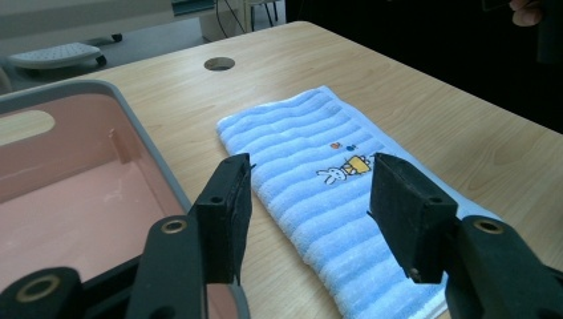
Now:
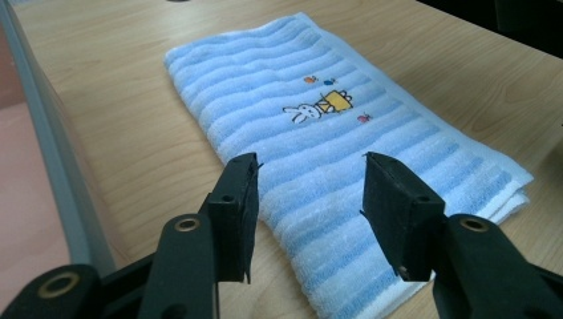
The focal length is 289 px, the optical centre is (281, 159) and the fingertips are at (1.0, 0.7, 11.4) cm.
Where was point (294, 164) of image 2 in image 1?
[329, 219]
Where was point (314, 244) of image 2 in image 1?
[351, 283]
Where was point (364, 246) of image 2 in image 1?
[388, 286]
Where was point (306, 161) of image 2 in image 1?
[338, 217]
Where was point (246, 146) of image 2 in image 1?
[292, 205]
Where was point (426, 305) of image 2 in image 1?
out of view
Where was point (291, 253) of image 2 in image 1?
[334, 290]
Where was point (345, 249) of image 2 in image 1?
[374, 288]
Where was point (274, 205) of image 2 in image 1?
[318, 253]
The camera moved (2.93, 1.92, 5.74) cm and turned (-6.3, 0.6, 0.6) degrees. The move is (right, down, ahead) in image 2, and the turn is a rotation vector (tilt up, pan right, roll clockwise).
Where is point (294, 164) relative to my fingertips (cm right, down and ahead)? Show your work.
Same point in image 1: (329, 219)
Lens distortion: small
Without the rotation = (329, 219) rotated by (6.3, -0.6, -0.6) degrees = (326, 186)
Parallax in x = 326 - 294 = 32 px
Pixels from centre = 326 - 281 = 45 px
Depth = (focal length * move right - pixels from centre * move ahead) / parallax = (289 * 2.93 - 45 * 5.74) / 32 = (846.77 - 258.3) / 32 = 588.47 / 32 = 18.4 cm
Right of the camera = (x - centre x) * depth / focal length = (294 - 281) * 18.4 / 289 = 0.8 cm
Down from the camera = (y - centre y) * depth / focal length = (164 - 159) * 18.4 / 289 = 0.3 cm
Offset = (right, down, depth) - fingertips = (0.8, 0.3, 18.4) - (1.0, 0.7, 11.4) = (-0.2, -0.4, 7.0) cm
Between the fingers? no
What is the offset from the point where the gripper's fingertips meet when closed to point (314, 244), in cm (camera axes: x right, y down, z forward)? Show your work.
Same point in image 1: (351, 283)
Lens distortion: small
Without the rotation = (351, 283) rotated by (6.3, -0.6, -0.6) degrees = (346, 246)
Parallax in x = 346 - 314 = 32 px
Pixels from centre = 346 - 281 = 65 px
Depth = (focal length * move right - pixels from centre * move ahead) / parallax = (289 * 2.93 - 65 * 5.74) / 32 = (846.77 - 373.1) / 32 = 473.67 / 32 = 14.8 cm
Right of the camera = (x - centre x) * depth / focal length = (314 - 281) * 14.8 / 289 = 1.7 cm
Down from the camera = (y - centre y) * depth / focal length = (244 - 159) * 14.8 / 289 = 4.4 cm
Offset = (right, down, depth) - fingertips = (1.7, 4.4, 14.8) - (1.0, 0.7, 11.4) = (0.7, 3.7, 3.4) cm
Between the fingers? no
